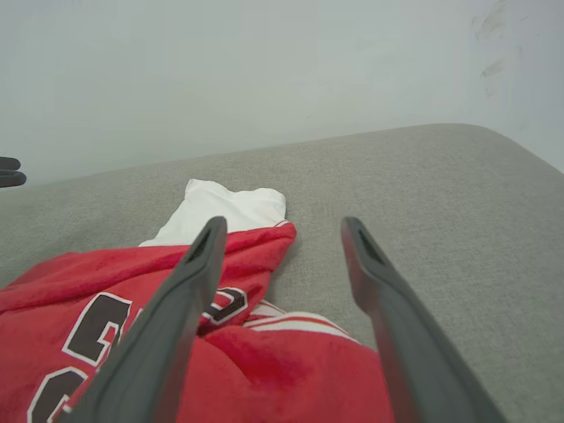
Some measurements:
Operator: Is the spot at (339, 112) in front of the red fabric at (80, 277), as seen from the camera?
[a] Yes
[b] No
Robot: [b] No
Operator: In this picture, how far from the camera is the spot at (61, 190)?
[a] 430 mm
[b] 871 mm
[c] 1240 mm
[d] 612 mm
Robot: [a] 430 mm
Operator: The red fabric at (80, 277) and the spot at (36, 80): distance?
[a] 795 mm
[b] 528 mm
Robot: [b] 528 mm
Operator: does the spot at (549, 372) exceed 290 mm in distance from the camera
[a] No
[b] Yes
Robot: [a] No
Operator: Please tell me the depth of the spot at (297, 371) as seen from the camera.
[a] 77 mm
[b] 271 mm
[c] 145 mm
[d] 41 mm
Robot: [c] 145 mm
Operator: Looking from the camera, how much further away is the spot at (36, 80) than the spot at (548, 408)?
[a] 779 mm
[b] 175 mm
[c] 369 mm
Robot: [c] 369 mm
